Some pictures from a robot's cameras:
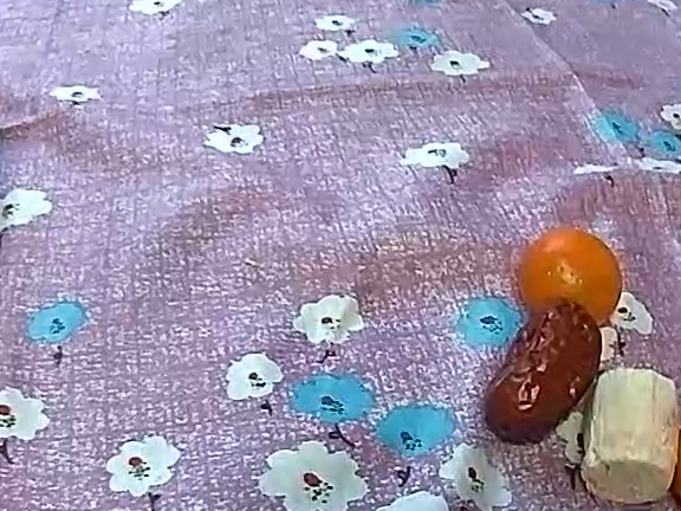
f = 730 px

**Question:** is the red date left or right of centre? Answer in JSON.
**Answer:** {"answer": "right"}

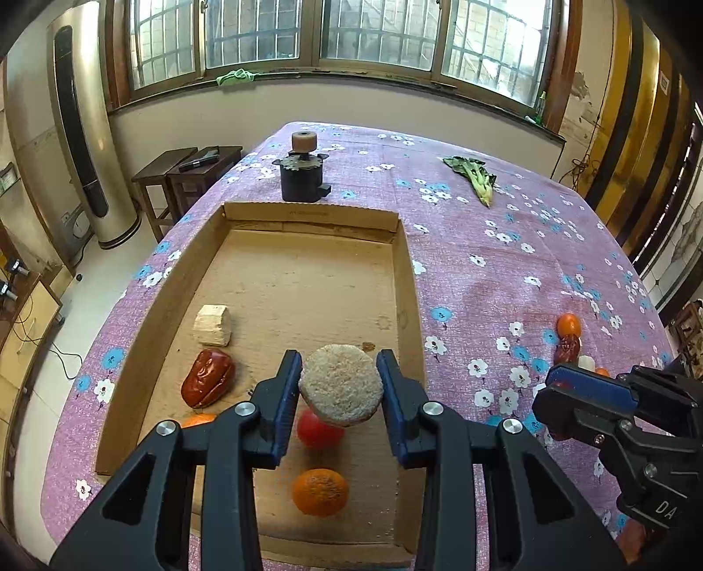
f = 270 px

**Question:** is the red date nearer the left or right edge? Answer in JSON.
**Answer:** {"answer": "left"}

